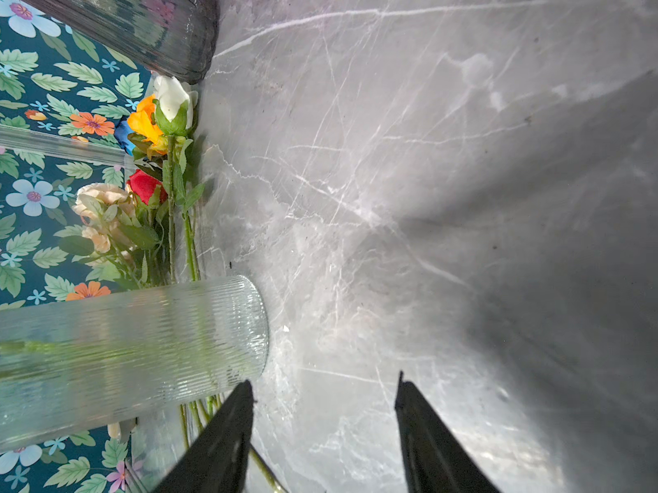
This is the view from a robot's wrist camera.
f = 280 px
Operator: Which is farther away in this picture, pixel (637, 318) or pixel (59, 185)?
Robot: pixel (59, 185)
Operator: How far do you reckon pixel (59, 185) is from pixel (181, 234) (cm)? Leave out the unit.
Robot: 59.7
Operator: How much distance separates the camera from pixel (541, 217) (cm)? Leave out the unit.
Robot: 9.6
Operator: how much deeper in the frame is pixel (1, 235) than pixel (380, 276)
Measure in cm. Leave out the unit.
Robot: 46.3
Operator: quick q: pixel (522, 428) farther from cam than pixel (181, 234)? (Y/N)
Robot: N.
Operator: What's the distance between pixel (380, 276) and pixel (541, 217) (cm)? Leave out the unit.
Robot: 6.9
